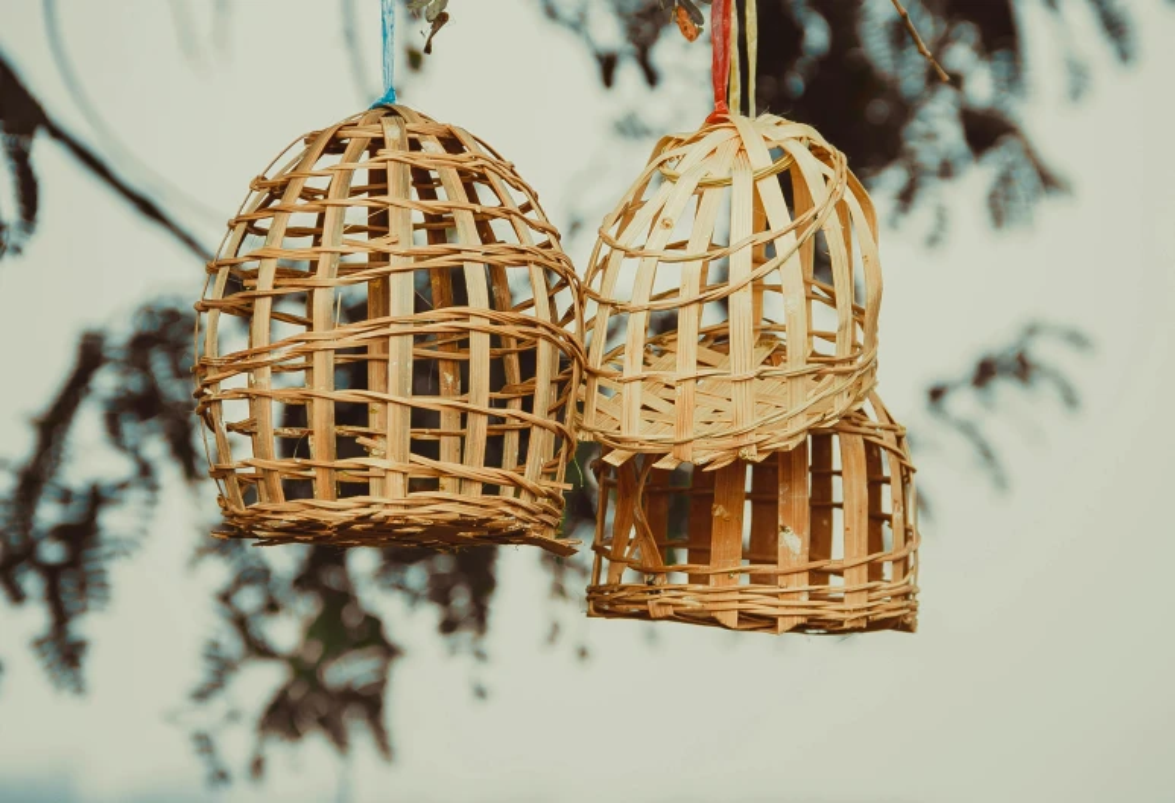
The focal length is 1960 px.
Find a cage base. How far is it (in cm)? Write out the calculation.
Position in the image: (399, 525)
Opposite edges: (225, 522), (578, 543)
Size in pixels = sqrt((578 - 225)^2 + (543 - 522)^2) = 354 px
Physical size: about 12.0 cm
Depth = focal length * physical size / size in pixels = 1960 * 12.0 / 354 = 66.4 cm
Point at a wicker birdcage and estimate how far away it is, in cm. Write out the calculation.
Position in the image: (389, 345)
Opposite edges: (383, 108), (399, 543)
Size in pixels = sqrt((399 - 383)^2 + (543 - 108)^2) = 435 px
Physical size: about 15.3 cm
Depth = focal length * physical size / size in pixels = 1960 * 15.3 / 435 = 68.9 cm
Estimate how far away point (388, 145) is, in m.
0.69
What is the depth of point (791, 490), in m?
0.76
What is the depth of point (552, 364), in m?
0.70
